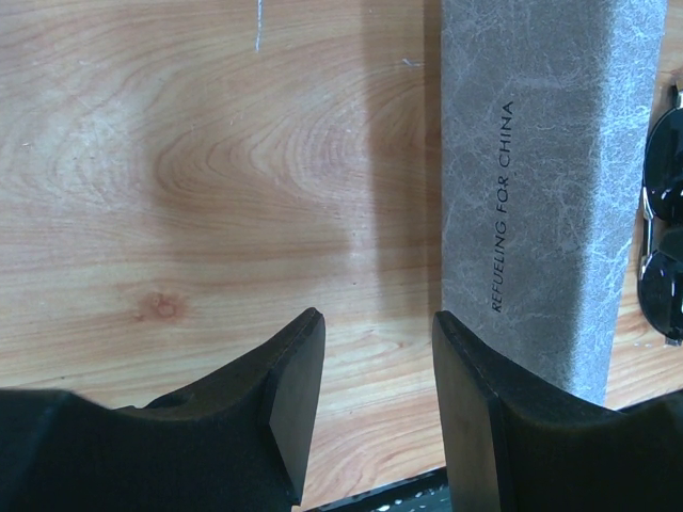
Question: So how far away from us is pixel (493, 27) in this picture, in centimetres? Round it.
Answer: 13 centimetres

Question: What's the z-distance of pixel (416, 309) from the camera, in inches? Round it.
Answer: 8 inches

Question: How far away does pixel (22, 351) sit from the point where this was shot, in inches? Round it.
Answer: 6 inches

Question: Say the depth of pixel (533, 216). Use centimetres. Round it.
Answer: 13 centimetres

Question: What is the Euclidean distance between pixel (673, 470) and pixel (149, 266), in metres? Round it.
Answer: 0.16 metres

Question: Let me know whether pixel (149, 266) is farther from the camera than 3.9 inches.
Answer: yep

